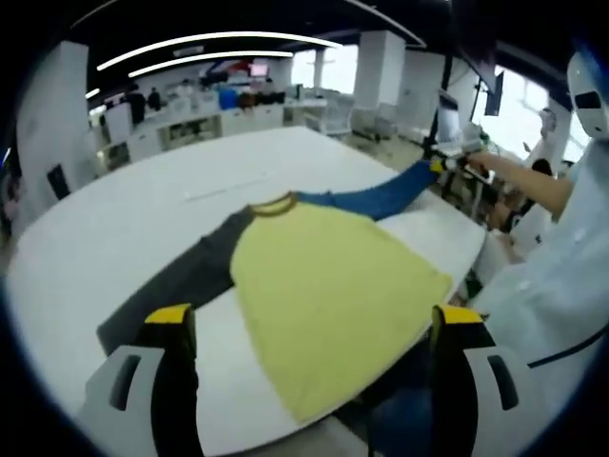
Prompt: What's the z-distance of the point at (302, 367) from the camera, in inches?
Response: That's 8.5 inches.

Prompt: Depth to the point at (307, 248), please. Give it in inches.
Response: About 15.4 inches.

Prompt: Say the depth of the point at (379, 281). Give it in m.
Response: Maybe 0.340 metres.

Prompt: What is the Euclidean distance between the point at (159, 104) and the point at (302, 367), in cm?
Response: Close to 637.9 centimetres.

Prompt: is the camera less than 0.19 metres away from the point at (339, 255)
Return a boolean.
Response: False

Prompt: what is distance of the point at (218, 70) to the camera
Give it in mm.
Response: Its depth is about 4218 millimetres.

